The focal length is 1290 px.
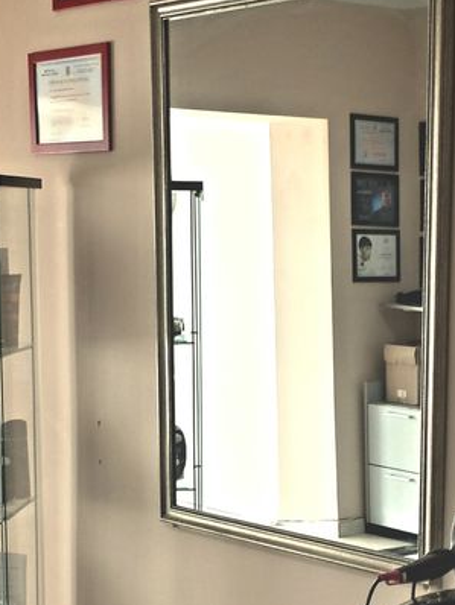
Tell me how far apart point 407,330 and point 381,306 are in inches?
3.2

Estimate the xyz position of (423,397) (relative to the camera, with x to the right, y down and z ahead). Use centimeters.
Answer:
(39, 19, 258)

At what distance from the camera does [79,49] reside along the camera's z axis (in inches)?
134

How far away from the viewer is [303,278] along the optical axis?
2.83 meters

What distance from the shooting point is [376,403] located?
2.67m

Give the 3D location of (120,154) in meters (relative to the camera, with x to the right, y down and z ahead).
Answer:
(-0.26, -0.37, 3.32)

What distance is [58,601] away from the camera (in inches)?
141

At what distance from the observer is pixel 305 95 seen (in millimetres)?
2809

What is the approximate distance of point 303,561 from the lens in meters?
2.88

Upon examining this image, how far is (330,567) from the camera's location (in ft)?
9.22

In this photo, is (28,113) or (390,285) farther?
(28,113)

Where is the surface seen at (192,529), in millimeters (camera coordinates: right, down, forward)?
(-87, 557, 3145)

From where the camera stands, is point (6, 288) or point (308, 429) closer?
point (308, 429)

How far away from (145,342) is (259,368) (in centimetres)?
44

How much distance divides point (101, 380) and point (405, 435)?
107 cm

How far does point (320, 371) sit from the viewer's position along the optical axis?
2.80 meters

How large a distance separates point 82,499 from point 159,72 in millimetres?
1154

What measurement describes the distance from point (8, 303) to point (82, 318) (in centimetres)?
21

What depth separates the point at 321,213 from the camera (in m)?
2.77

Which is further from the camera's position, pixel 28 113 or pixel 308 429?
pixel 28 113

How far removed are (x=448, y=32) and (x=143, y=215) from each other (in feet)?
3.33
